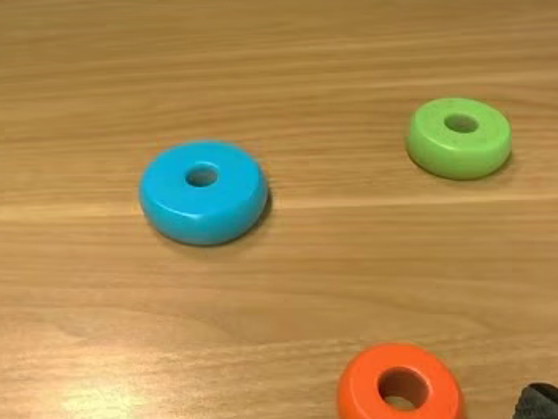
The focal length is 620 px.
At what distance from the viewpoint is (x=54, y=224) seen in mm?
299

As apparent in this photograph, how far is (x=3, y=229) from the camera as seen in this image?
0.974 ft

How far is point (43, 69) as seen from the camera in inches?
16.19

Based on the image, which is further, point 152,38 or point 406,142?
point 152,38

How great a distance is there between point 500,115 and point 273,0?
8.74 inches

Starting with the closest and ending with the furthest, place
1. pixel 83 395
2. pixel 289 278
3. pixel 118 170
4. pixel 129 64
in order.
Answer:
pixel 83 395 < pixel 289 278 < pixel 118 170 < pixel 129 64

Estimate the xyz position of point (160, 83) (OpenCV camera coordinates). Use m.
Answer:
(-0.077, -0.082, 0.397)

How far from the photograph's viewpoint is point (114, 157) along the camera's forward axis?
339 millimetres

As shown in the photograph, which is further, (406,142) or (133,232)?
(406,142)

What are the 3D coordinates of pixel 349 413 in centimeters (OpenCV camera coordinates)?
(2.3, 6.9, 21.2)

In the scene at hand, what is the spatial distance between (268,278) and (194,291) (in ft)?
0.110

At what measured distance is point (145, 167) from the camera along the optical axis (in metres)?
0.333

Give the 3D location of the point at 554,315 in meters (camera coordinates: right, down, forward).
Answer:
(0.112, 0.043, 0.266)

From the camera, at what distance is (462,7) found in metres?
0.475

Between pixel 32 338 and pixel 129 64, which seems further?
pixel 129 64

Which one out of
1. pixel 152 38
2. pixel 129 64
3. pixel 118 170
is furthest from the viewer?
pixel 152 38

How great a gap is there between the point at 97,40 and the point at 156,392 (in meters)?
0.295

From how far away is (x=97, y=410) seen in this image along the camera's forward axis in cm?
22.7

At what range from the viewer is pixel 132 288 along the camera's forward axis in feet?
0.889

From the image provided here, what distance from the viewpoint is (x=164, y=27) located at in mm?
453

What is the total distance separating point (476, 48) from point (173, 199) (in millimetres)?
251

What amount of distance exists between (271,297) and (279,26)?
25.2cm

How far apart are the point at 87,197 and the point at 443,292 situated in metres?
0.179
